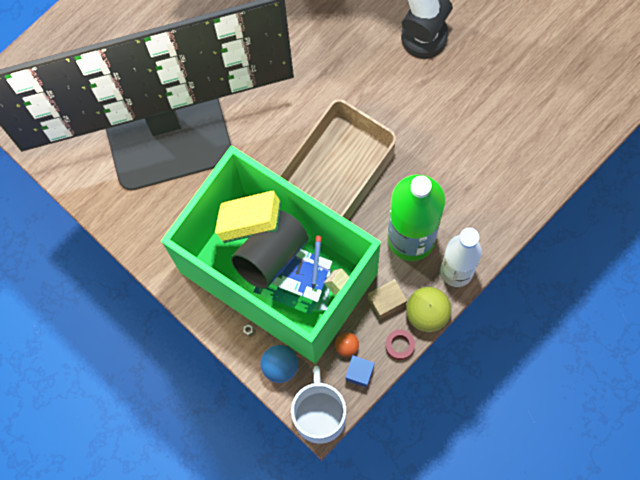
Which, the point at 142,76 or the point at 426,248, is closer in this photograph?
the point at 142,76

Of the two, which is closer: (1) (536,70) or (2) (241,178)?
(2) (241,178)

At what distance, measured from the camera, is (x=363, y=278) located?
1980mm

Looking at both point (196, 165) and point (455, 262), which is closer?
point (455, 262)

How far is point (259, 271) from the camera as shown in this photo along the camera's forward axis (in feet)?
6.494

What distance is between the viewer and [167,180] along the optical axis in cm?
217.0

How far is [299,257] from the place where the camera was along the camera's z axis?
79.61 inches

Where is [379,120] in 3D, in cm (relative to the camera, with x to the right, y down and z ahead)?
(11.2, -22.5, 219.6)

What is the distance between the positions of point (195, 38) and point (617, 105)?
32.96 inches

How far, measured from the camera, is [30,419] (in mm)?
2667

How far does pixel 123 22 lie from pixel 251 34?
481 millimetres

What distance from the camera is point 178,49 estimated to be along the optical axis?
1856 millimetres

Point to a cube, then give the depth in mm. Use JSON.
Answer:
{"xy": [336, 281], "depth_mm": 1992}

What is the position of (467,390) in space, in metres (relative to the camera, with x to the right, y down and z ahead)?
(0.336, 0.343, 2.659)

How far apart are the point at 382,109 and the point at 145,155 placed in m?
0.453

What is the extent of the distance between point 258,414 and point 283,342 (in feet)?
2.005

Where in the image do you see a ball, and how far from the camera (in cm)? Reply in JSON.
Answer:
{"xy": [279, 363], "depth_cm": 201.2}

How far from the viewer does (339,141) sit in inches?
85.99

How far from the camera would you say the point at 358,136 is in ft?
7.171
